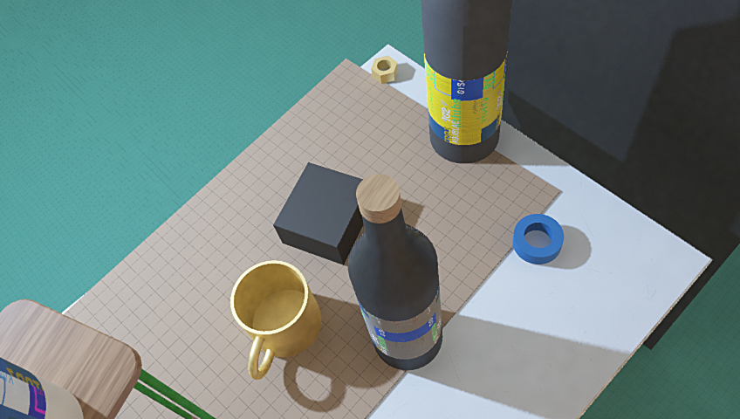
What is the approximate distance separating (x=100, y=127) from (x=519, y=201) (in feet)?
4.459

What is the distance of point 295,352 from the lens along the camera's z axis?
70.2 cm

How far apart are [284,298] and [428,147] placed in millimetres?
263

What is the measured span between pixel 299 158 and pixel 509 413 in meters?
0.402

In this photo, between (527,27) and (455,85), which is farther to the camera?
(527,27)

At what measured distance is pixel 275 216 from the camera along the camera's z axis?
31.48 inches

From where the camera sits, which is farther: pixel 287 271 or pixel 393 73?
pixel 393 73

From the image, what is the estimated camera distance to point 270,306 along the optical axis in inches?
28.96

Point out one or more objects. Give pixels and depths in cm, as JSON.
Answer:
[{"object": "box", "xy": [321, 214], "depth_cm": 73.7}, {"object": "bottle", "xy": [395, 278], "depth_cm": 50.7}]

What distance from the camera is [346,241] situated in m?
0.739

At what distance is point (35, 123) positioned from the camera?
1795 millimetres

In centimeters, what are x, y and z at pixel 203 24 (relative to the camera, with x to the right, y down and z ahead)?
(-49.0, -54.4, 191.1)

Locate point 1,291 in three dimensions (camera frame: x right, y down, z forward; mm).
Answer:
(-875, 196, 1539)

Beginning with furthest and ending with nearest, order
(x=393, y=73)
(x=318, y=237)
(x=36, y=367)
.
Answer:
(x=393, y=73) → (x=318, y=237) → (x=36, y=367)

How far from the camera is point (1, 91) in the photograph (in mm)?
1874

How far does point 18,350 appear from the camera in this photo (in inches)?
15.97

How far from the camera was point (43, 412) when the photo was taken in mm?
340

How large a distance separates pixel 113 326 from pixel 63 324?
36.1cm
